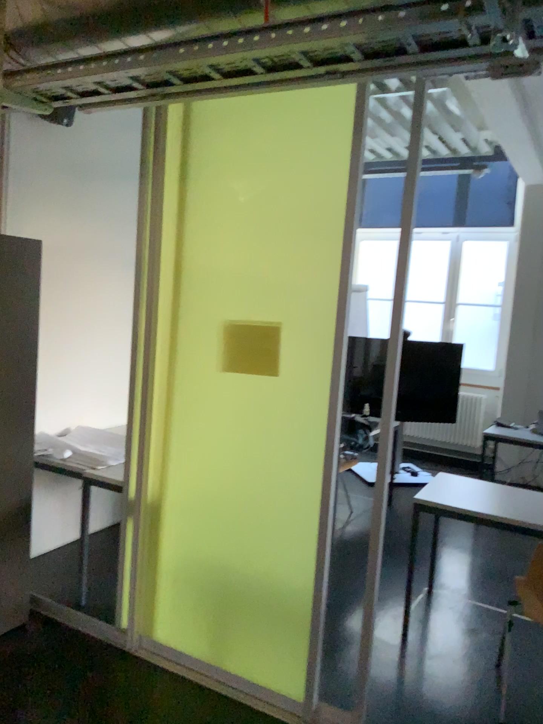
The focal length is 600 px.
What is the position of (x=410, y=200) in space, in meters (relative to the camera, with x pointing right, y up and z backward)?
(0.51, 0.56, -2.19)

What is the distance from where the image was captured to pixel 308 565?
238 centimetres

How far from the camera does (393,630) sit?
10.4 ft

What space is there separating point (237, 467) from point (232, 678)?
93 centimetres

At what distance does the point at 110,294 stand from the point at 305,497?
8.02ft

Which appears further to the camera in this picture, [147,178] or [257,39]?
[147,178]

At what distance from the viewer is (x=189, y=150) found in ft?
8.56

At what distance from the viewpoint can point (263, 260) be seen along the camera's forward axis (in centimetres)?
245

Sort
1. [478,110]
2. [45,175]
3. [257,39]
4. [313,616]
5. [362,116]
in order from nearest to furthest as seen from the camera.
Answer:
1. [257,39]
2. [362,116]
3. [313,616]
4. [45,175]
5. [478,110]

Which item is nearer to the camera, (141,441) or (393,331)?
(393,331)

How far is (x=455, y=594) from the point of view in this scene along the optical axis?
3621 millimetres

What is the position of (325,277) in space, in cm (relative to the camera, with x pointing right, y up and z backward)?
(21, 30, -233)

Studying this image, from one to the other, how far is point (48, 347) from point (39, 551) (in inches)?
52.8

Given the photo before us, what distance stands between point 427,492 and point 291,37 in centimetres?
241

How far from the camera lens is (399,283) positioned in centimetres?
219

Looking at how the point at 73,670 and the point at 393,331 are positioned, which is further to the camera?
the point at 73,670

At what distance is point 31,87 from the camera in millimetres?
2047

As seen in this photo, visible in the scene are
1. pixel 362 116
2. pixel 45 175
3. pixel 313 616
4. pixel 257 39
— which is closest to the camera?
pixel 257 39

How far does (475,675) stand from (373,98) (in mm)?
2592

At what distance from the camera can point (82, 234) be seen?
12.7 ft

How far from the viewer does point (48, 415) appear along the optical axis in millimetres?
3678

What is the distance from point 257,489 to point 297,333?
67 centimetres

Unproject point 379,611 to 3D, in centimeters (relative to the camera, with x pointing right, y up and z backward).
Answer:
(61, -143, -335)
